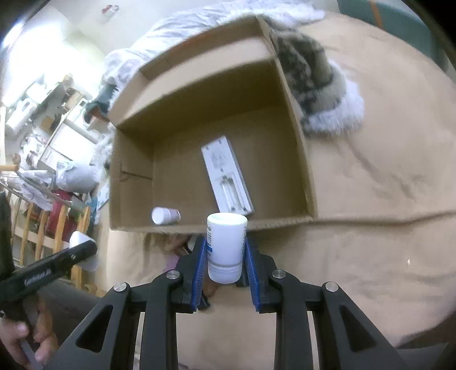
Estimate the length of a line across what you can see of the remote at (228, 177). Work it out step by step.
Real span ≈ 4.8 cm
Opposite edges: (210, 183), (241, 173)
Apparent span = sqrt((241 - 210)^2 + (183 - 173)^2) = 33 px
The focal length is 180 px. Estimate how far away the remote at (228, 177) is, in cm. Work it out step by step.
Distance from the camera = focal length * real span / apparent span = 180 * 4.8 / 33 = 26.2 cm
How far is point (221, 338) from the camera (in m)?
0.181
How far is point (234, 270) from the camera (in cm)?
11.3
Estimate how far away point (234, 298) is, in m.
0.203
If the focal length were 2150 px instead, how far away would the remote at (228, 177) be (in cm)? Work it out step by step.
Distance from the camera = focal length * real span / apparent span = 2150 * 4.8 / 33 = 312.7 cm
